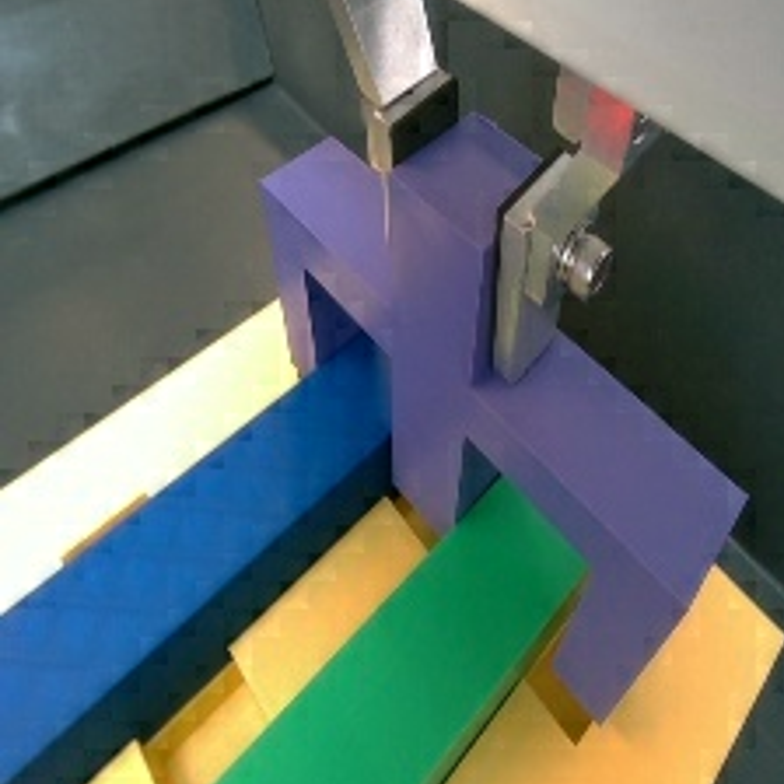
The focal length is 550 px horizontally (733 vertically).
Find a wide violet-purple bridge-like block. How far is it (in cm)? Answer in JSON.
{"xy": [652, 516], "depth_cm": 12.7}
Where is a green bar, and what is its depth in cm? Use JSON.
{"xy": [355, 757], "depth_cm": 14.5}
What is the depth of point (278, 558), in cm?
18.1
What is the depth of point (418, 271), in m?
0.136
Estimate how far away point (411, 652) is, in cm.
16.0
